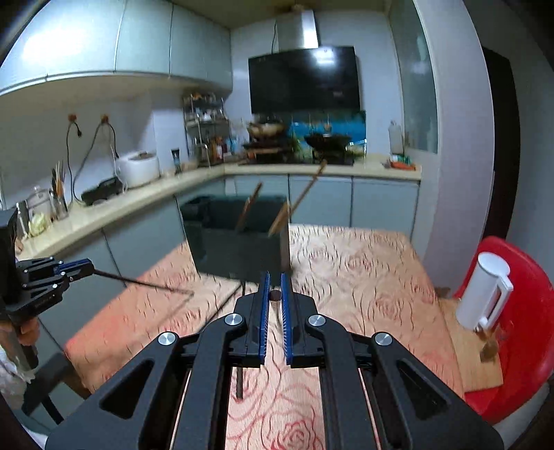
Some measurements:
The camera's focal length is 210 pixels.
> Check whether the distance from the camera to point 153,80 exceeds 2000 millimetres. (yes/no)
No.
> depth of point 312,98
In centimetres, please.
133.2 centimetres.
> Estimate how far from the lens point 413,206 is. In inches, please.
Depth: 39.0 inches.
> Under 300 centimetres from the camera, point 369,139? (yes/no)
Yes.
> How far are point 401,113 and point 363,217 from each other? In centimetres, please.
They're about 92.7 centimetres apart.
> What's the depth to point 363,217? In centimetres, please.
Estimated at 113.4 centimetres.
